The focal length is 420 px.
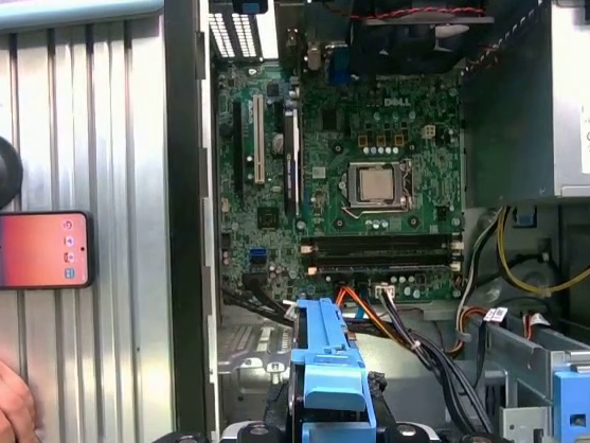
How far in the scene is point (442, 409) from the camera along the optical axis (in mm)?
436

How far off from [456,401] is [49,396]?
40.5 centimetres

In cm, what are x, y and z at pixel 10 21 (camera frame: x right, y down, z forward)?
(-27.8, -19.5, 41.6)

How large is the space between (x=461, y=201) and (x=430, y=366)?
0.173 meters

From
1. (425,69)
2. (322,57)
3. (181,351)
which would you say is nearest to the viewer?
(181,351)

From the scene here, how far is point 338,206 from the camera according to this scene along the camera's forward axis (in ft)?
1.382

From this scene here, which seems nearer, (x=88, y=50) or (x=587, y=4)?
(x=587, y=4)

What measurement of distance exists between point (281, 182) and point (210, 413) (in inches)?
8.97

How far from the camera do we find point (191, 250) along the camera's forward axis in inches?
10.43

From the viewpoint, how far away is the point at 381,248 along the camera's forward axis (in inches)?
16.38

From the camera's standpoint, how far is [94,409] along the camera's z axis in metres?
0.434

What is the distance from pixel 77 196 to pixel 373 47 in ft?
1.071

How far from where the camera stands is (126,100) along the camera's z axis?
0.441 meters

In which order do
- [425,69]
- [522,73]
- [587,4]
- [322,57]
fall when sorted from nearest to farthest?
[587,4] → [522,73] → [425,69] → [322,57]

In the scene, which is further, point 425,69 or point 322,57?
point 322,57

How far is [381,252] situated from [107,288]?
286 millimetres

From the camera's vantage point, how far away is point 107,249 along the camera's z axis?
43.7cm

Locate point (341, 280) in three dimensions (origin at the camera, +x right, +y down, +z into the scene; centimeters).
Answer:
(4.6, 5.8, 41.2)

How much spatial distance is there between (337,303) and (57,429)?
0.329 meters

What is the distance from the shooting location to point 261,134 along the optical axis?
1.354 feet

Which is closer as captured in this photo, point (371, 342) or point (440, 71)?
point (440, 71)

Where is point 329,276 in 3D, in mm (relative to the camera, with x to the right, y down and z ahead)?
(35, 54, 414)

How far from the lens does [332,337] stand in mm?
168
